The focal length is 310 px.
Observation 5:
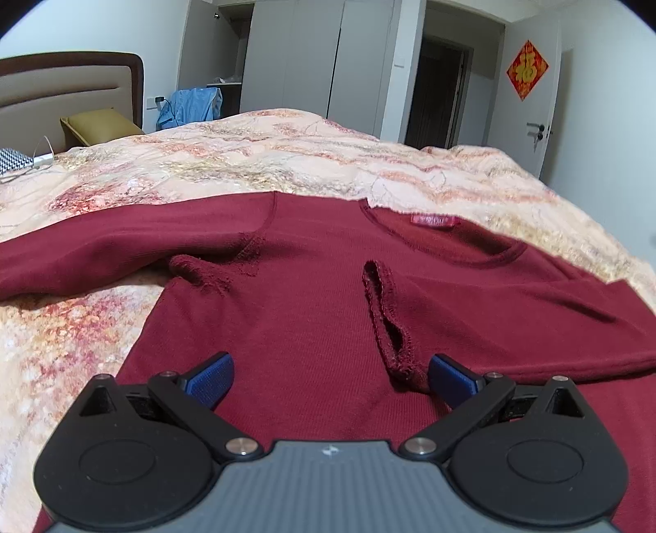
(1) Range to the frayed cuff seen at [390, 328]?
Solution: Relative to the camera, the frayed cuff seen at [390, 328] sits at a depth of 6.4 inches.
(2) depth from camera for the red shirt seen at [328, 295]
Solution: The camera is separated from the red shirt seen at [328, 295] by 6.9 inches.
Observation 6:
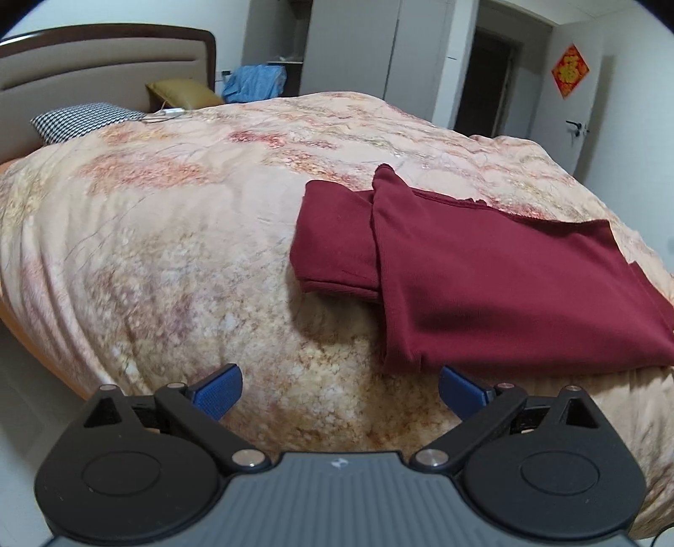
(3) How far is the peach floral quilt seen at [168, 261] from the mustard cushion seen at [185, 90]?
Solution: From the peach floral quilt seen at [168, 261] to the mustard cushion seen at [185, 90] it is 66.5 inches.
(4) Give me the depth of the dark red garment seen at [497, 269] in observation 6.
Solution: The depth of the dark red garment seen at [497, 269] in observation 6 is 8.4 inches.
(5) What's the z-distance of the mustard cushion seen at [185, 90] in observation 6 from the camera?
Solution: The mustard cushion seen at [185, 90] in observation 6 appears at a camera distance of 51.7 inches.
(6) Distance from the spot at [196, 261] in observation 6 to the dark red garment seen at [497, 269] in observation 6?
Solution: The vector from the dark red garment seen at [497, 269] in observation 6 to the spot at [196, 261] in observation 6 has a length of 9.2 inches.
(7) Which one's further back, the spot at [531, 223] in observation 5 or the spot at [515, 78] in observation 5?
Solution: Comparing how far the spot at [531, 223] in observation 5 and the spot at [515, 78] in observation 5 are from the camera, the farther is the spot at [515, 78] in observation 5.
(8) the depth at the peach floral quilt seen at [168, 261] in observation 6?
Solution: In camera coordinates, the peach floral quilt seen at [168, 261] in observation 6 has a depth of 9.2 inches.
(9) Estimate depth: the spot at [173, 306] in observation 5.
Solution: Relative to the camera, the spot at [173, 306] in observation 5 sits at a depth of 5.9 inches.
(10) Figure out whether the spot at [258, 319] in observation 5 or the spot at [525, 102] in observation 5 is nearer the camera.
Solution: Weighing the spot at [525, 102] in observation 5 against the spot at [258, 319] in observation 5 for camera distance, the nearer is the spot at [258, 319] in observation 5.
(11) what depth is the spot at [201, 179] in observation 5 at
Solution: The photo places the spot at [201, 179] in observation 5 at a depth of 14.1 inches.
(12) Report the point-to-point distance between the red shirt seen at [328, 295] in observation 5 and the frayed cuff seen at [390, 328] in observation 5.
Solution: distance from the red shirt seen at [328, 295] in observation 5 to the frayed cuff seen at [390, 328] in observation 5 is roughly 1.6 inches
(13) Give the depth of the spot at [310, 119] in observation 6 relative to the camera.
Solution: The spot at [310, 119] in observation 6 lies at roughly 34.2 inches from the camera.
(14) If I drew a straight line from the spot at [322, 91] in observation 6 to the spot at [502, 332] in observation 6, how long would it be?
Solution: The vector from the spot at [322, 91] in observation 6 to the spot at [502, 332] in observation 6 has a length of 122.1 inches.
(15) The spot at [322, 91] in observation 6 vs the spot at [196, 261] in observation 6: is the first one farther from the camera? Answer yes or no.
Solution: yes
